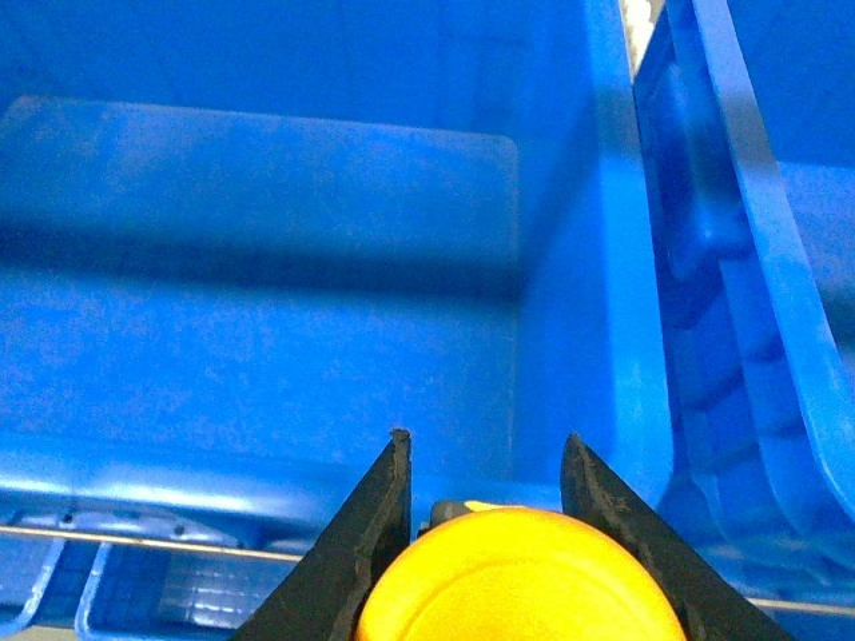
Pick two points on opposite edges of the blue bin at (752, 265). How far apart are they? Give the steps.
Real size ≈ 25.0 cm
Opposite edges: (739, 46), (772, 599)
Size in pixels = sqrt((772 - 739)^2 + (599 - 46)^2) = 554 px
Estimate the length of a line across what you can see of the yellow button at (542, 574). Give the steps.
Real size ≈ 3.1 cm
Opposite edges: (385, 574), (647, 574)
Size in pixels = 647 - 385 = 262 px
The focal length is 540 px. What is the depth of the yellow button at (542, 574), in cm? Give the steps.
Depth = focal length * real size / size in pixels = 540 * 3.1 / 262 = 6.4 cm
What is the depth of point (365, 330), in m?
0.335
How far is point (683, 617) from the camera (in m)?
0.062
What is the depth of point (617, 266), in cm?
16.7
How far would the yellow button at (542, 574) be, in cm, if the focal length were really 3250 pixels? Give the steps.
Depth = focal length * real size / size in pixels = 3250 * 3.1 / 262 = 38.5 cm
